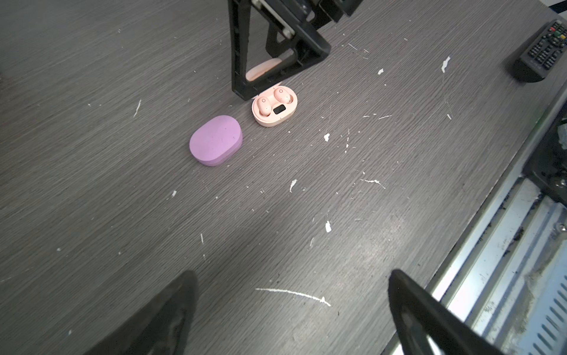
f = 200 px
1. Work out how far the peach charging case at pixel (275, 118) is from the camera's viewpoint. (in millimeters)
242 mm
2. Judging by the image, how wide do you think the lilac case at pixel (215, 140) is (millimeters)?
59 mm
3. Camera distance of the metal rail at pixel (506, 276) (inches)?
8.9 in
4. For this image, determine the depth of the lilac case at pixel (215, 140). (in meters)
0.217 m
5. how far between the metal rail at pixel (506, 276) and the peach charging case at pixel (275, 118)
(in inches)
12.5 in
